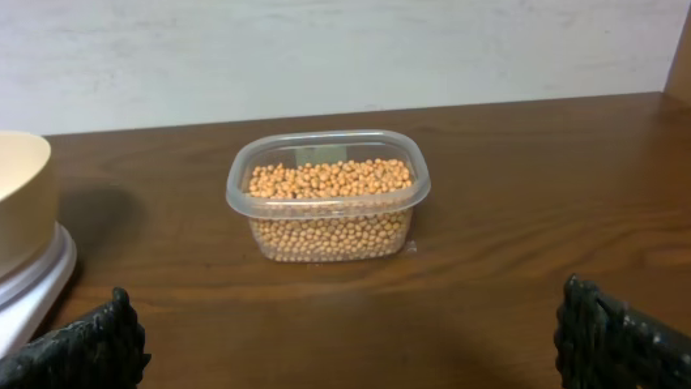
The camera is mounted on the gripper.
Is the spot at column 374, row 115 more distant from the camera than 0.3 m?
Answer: Yes.
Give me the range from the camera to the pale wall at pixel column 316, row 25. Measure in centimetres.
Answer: 54.9 cm.
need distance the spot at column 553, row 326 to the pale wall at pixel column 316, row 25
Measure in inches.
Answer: 17.4 in.
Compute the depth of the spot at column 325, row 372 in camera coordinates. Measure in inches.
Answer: 10.7 in.
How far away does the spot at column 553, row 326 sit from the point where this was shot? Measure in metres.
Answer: 0.294 m.
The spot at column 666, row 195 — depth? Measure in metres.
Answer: 0.419 m.
